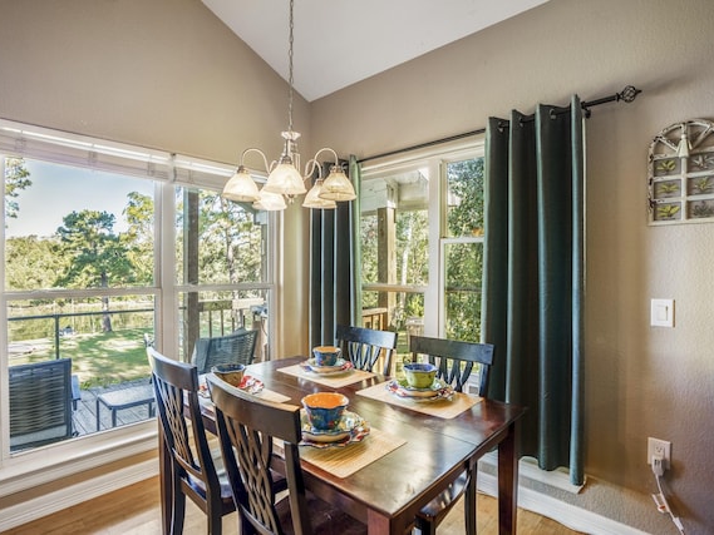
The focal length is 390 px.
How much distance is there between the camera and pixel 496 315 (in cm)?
216

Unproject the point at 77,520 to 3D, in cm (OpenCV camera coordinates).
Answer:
(-145, 131, 198)

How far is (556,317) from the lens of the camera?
6.48 feet

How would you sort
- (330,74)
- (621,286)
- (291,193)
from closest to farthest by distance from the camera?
(291,193) → (621,286) → (330,74)

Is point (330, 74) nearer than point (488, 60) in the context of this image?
No

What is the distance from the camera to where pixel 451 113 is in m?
2.47

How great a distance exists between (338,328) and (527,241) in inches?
46.4

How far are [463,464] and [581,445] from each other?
106cm

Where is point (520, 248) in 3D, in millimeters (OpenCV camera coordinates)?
(842, -98, 2074)

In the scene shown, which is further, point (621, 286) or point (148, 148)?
point (148, 148)

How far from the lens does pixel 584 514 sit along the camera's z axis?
199 centimetres

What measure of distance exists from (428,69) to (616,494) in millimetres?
2575

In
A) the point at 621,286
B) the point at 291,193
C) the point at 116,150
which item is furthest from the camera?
the point at 116,150

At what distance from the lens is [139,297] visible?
2.46 m

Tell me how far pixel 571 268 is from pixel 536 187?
456 mm

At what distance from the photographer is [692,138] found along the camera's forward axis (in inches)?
68.0

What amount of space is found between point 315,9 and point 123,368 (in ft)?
8.46

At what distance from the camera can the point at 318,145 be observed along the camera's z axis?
10.7 feet

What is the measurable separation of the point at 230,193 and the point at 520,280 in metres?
1.49

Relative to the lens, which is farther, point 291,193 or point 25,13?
point 25,13

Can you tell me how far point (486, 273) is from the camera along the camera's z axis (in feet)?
7.14

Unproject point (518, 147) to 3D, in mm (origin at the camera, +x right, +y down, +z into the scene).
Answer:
(838, -627, 2079)

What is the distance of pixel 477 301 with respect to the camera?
244cm
